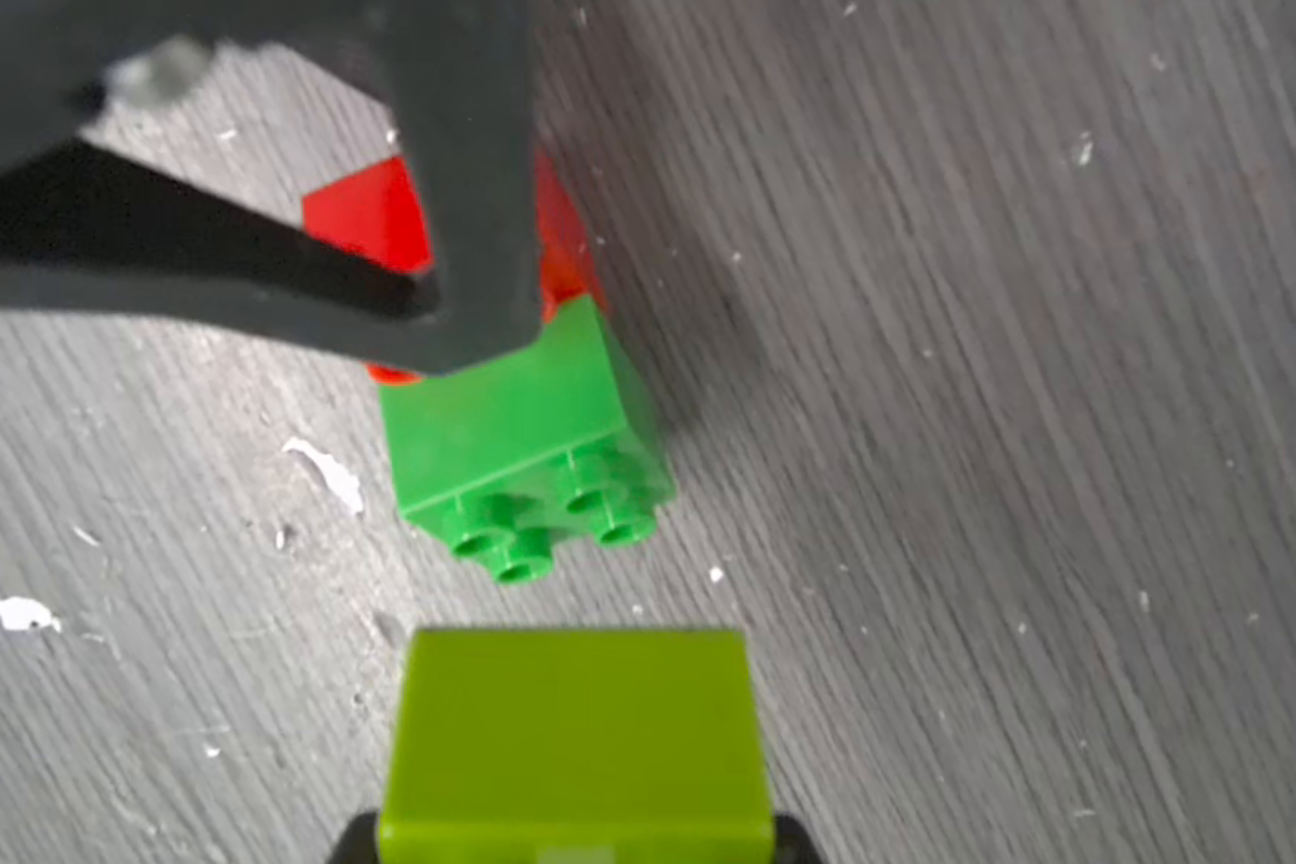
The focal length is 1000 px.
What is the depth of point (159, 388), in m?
0.165
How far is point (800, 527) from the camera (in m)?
0.161
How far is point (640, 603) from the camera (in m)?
0.165
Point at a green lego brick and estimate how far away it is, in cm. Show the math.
Position in the image: (579, 786)
Edges: (379, 854), (769, 854)
Apparent size = 769 − 379 = 390 px
Physical size ≈ 3.1 cm
Depth = focal length × physical size ÷ apparent size = 1000 × 3.1 ÷ 390 = 7.9 cm
